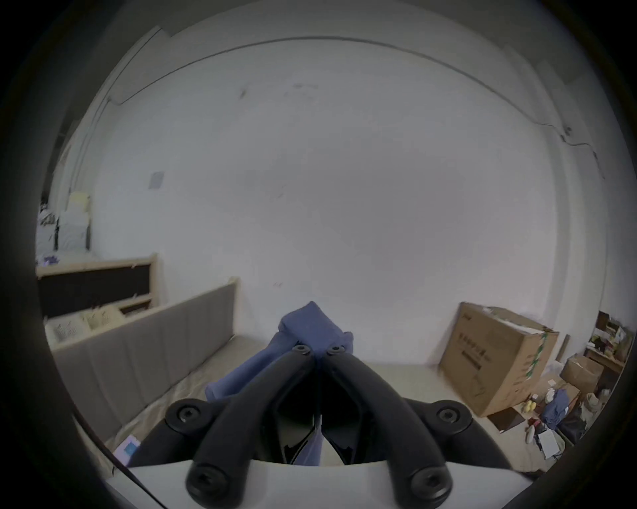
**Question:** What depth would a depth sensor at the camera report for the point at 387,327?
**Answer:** 110.1 cm

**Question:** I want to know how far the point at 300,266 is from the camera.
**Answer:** 113.0 cm

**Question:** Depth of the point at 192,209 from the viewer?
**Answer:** 117.5 cm

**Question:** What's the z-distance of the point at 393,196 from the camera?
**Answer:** 105.8 cm

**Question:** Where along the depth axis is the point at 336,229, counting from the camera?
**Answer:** 110.0 cm

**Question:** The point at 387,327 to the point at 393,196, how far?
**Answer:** 83.1 cm

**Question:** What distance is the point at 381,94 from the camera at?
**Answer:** 101.3 cm

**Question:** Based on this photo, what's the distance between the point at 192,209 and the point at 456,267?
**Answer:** 191.1 cm

